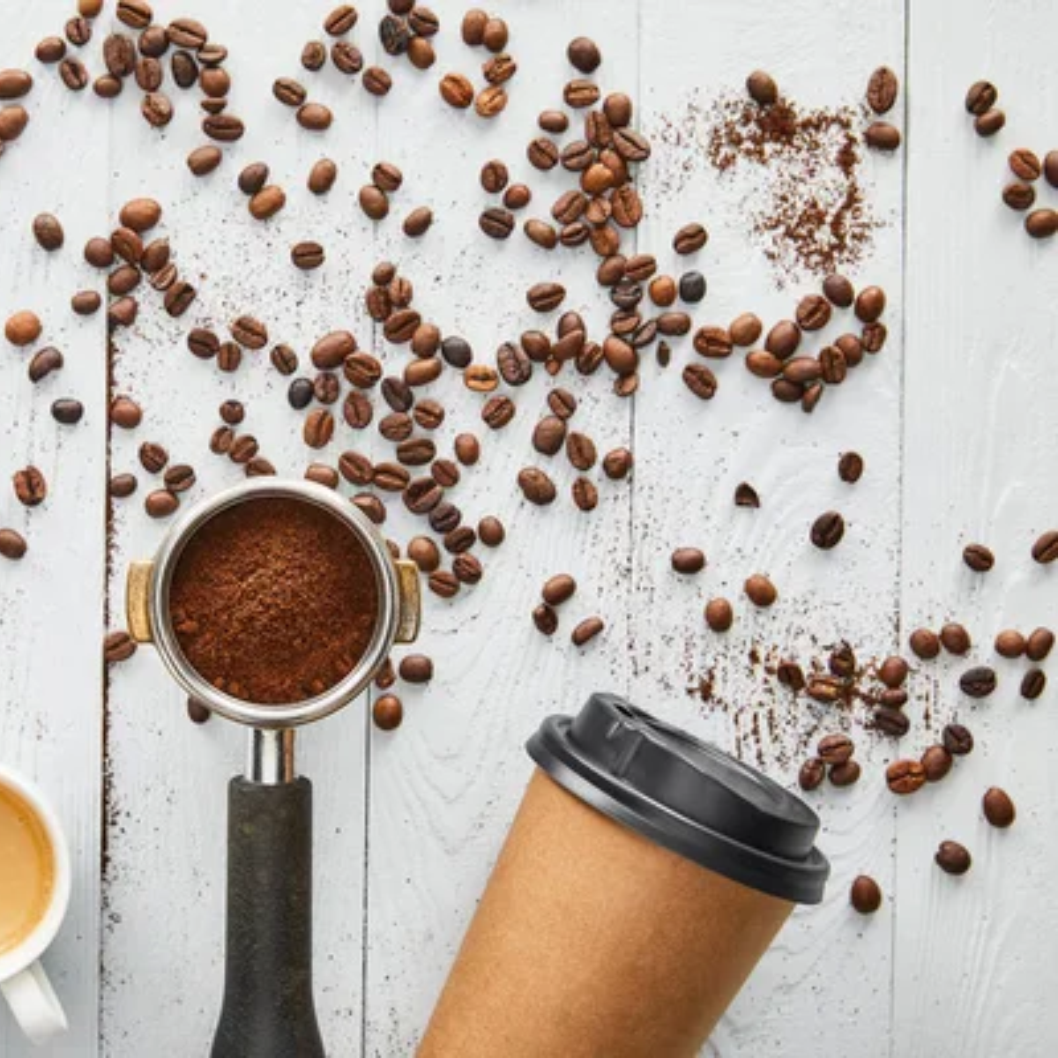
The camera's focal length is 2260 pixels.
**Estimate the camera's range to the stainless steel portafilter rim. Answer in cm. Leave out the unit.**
63.2

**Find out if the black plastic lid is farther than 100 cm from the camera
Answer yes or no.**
No.

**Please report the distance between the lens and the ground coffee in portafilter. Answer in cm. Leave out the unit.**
63.6

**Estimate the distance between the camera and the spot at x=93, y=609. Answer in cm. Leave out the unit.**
69.0

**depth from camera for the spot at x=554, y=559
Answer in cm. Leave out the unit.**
68.9

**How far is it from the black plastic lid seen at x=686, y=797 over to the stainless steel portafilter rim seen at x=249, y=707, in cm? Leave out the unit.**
12.3

